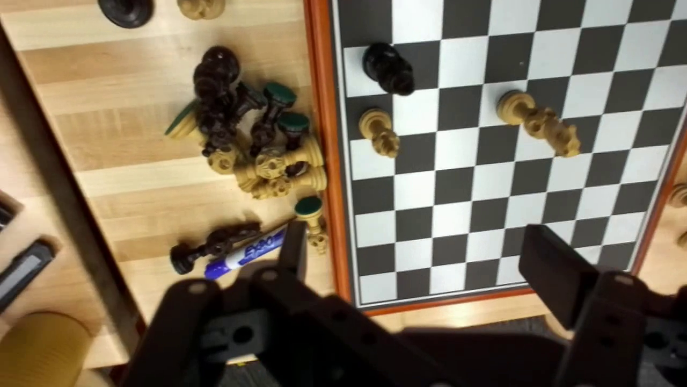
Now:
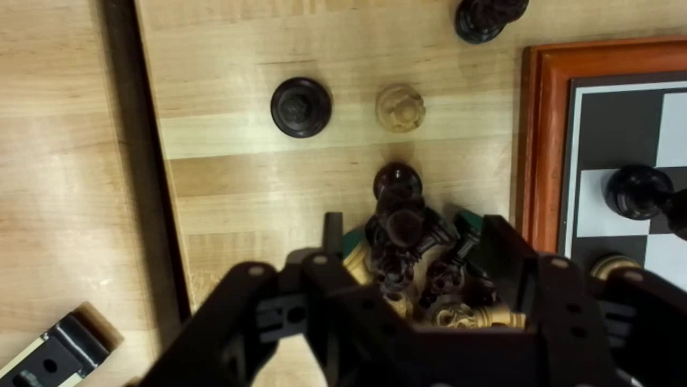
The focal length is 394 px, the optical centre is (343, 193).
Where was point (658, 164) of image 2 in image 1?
[394, 42]
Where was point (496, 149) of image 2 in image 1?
[291, 33]
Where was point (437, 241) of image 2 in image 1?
[250, 106]
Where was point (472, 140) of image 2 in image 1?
[271, 26]
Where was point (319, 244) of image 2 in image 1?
[167, 116]
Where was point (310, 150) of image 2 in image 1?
[142, 38]
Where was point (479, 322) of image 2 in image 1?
[285, 161]
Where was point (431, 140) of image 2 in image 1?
[238, 26]
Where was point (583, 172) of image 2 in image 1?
[345, 49]
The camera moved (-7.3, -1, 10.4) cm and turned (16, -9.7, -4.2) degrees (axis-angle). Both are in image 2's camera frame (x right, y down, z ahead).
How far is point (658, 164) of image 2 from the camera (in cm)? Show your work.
In image 1: (394, 42)
Lens distortion: small
Without the rotation = (394, 42) rotated by (-16, 9.7, 4.2) degrees = (466, 162)
Parallax in x = 466 - 658 = -192 px
Pixels from centre = 466 - 343 = 123 px
Depth = (focal length * move right - pixels from centre * move ahead) / parallax = (394 * (-7.3) - 123 * 10.4) / (-192) = (-2876.2 - 1279.2) / (-192) = -4155.4 / (-192) = 21.6 cm
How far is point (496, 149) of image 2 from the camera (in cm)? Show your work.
In image 1: (291, 33)
Lens distortion: small
Without the rotation = (291, 33) rotated by (-16, 9.7, 4.2) degrees = (367, 151)
Parallax in x = 367 - 496 = -129 px
Pixels from centre = 367 - 343 = 24 px
Depth = (focal length * move right - pixels from centre * move ahead) / parallax = (394 * (-7.3) - 24 * 10.4) / (-129) = (-2876.2 - 249.6) / (-129) = -3125.8 / (-129) = 24.2 cm
